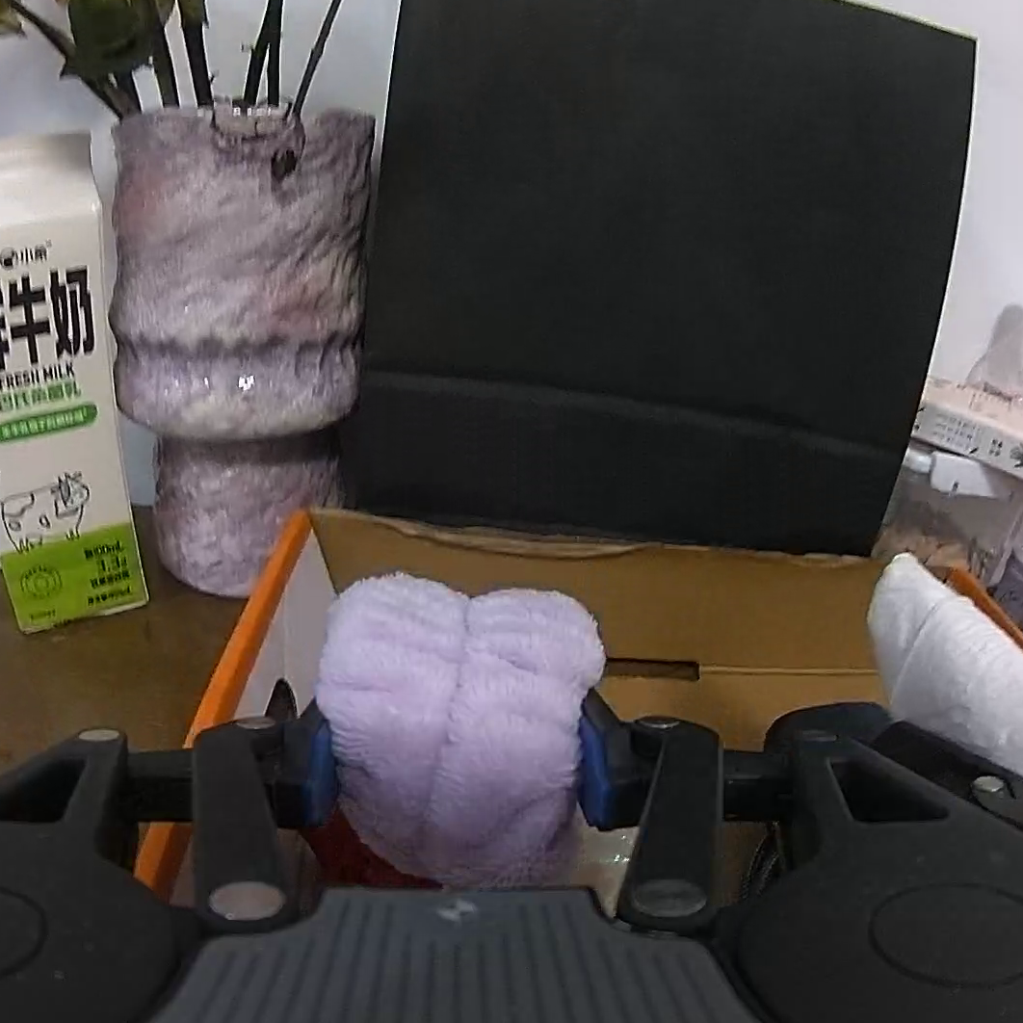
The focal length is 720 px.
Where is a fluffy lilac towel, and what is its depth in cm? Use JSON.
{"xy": [450, 699], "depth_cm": 12.0}
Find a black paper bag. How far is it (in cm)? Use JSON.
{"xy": [664, 225], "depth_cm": 26.8}
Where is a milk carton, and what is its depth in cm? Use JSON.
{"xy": [21, 213], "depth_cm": 24.3}
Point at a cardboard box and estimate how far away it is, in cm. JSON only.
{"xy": [722, 639], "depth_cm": 33.1}
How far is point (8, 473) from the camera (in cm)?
27.9
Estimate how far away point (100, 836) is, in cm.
7.0
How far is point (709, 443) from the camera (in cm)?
30.3
